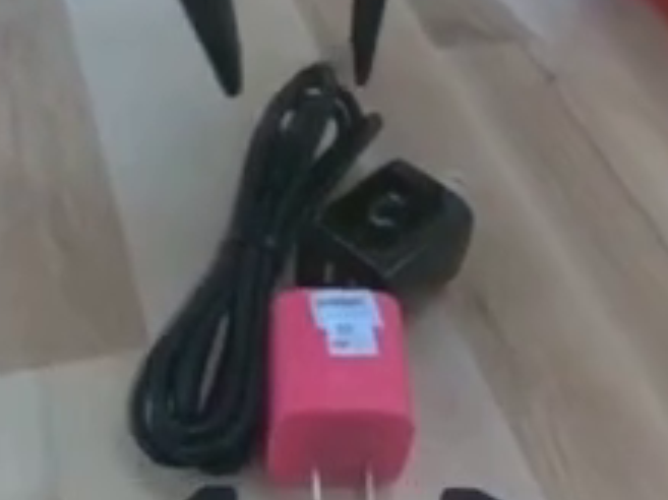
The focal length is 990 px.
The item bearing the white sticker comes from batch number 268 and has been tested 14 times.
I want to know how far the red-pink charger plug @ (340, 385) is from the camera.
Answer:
22.8 centimeters
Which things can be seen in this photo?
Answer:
A pink charger plug, a bundled black cable and a black angular block-like object are on a wood-look surface, with dark gripper tips at the edges.
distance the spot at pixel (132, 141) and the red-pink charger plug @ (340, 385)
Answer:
14.2 centimeters
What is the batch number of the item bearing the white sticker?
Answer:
Its batch number is 268.
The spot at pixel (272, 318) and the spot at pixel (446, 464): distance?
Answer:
6.0 centimeters
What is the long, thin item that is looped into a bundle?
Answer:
A coiled black cable
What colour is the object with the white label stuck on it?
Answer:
It is reddish pink.
